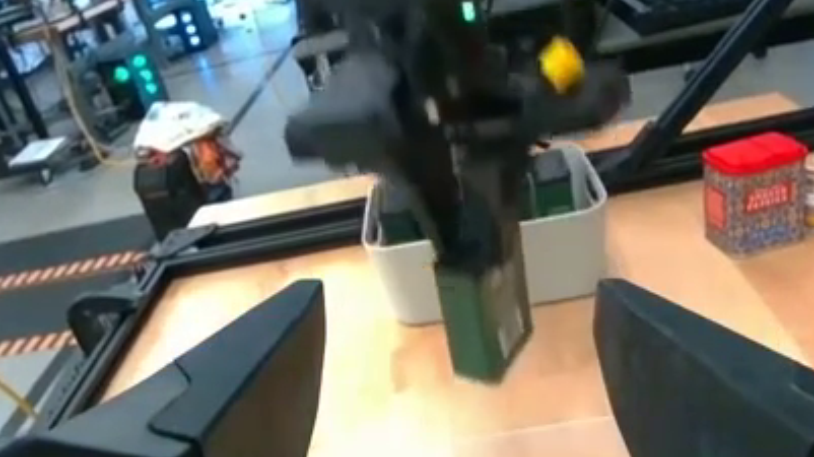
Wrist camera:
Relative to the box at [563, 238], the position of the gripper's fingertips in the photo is lower.
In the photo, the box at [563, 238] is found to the right of the gripper.
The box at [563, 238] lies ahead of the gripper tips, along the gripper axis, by 357 mm.
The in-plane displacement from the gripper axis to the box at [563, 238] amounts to 114 mm to the right and 137 mm down.
